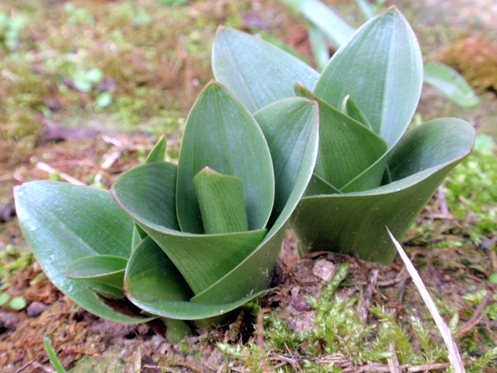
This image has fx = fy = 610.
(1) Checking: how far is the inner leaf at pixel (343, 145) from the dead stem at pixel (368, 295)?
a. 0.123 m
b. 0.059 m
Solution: b. 0.059 m
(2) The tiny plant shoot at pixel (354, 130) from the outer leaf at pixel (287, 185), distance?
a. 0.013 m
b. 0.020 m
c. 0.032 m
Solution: c. 0.032 m
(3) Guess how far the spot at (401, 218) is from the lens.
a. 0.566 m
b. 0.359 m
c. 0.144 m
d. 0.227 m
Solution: d. 0.227 m
